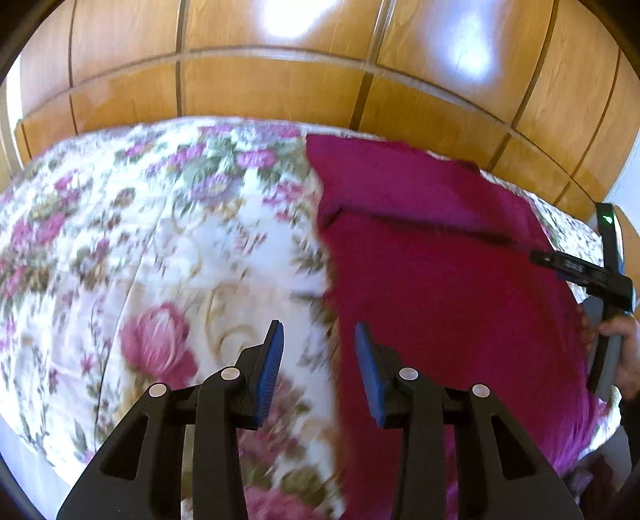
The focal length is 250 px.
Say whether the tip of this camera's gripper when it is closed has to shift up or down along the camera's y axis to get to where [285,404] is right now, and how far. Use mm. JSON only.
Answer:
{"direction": "down", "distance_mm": 53}

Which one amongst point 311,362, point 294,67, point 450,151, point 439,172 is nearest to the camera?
point 311,362

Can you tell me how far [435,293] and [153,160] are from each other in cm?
37.4

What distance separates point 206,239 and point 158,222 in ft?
0.211

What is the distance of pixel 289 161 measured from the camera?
0.295 metres

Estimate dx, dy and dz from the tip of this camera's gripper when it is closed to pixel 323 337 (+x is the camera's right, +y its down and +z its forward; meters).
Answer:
(0.003, 0.015, 0.043)

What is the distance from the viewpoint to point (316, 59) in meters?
0.348

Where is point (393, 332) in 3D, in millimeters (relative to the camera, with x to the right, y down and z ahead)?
(53, 47, 169)

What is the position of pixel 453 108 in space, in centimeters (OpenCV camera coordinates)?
(29.7, -35.3, 40.4)

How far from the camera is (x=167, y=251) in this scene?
194 millimetres

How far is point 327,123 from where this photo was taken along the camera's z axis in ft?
1.528

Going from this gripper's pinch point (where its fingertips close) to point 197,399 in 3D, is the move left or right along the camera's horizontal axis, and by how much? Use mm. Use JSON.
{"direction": "left", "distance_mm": 41}

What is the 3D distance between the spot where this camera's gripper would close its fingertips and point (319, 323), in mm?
49

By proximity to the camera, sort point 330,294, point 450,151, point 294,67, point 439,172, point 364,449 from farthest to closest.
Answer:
point 450,151
point 294,67
point 439,172
point 330,294
point 364,449

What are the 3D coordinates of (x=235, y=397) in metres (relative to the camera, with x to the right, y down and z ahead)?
(-0.027, 0.041, 0.068)

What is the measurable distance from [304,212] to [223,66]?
1.315ft

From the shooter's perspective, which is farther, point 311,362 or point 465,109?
point 465,109

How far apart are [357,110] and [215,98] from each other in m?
0.305

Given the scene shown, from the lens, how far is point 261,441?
0.124m

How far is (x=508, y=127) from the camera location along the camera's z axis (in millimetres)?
404

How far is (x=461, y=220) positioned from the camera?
0.246 m

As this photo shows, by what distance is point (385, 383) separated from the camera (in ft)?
0.256

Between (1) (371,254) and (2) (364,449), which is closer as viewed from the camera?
(2) (364,449)

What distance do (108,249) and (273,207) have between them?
0.184 metres

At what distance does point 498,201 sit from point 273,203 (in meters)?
0.324

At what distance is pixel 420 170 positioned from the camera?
28.0 cm

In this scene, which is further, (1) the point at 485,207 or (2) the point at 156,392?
(1) the point at 485,207
